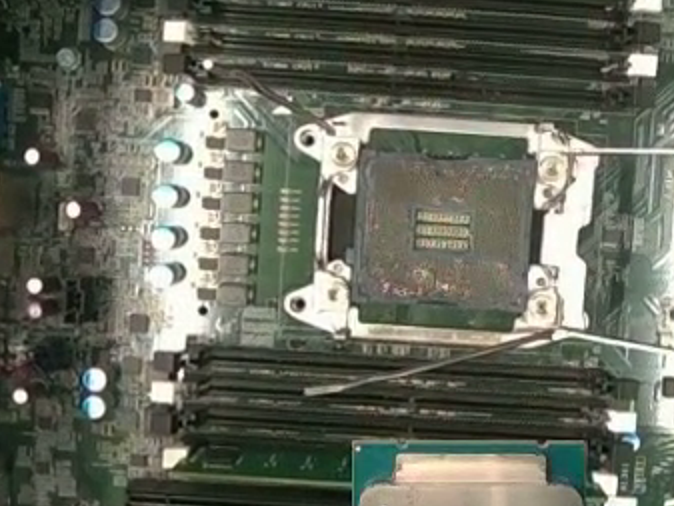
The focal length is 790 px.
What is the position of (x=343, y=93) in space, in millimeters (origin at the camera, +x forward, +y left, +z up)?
(267, -2, 54)

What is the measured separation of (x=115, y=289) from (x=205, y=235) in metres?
0.037

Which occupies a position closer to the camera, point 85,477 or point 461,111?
point 461,111

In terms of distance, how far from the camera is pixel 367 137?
0.874 ft

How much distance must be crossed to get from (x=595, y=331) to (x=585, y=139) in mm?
66

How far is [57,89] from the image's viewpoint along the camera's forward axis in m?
0.277

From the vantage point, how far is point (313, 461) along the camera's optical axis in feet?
0.895

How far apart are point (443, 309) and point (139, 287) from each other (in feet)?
0.340

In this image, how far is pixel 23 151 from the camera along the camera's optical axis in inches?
10.97

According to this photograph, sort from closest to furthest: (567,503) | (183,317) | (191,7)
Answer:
1. (567,503)
2. (191,7)
3. (183,317)

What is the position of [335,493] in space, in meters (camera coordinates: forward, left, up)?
(0.273, 0.000, -0.082)

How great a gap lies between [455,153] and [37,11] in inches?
5.87

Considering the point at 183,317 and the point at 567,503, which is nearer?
the point at 567,503

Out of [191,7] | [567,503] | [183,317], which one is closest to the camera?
[567,503]

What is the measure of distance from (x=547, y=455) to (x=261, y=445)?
143mm

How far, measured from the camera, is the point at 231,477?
27.6cm

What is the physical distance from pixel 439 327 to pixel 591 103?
0.092 meters

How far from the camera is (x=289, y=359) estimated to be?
0.272m

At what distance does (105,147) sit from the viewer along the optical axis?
0.277 metres

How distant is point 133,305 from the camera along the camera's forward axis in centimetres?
27.9

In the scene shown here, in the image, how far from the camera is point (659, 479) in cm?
26.5

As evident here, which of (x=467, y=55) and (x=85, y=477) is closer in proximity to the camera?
(x=467, y=55)

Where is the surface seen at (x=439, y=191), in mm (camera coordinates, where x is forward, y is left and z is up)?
(264, -35, 21)
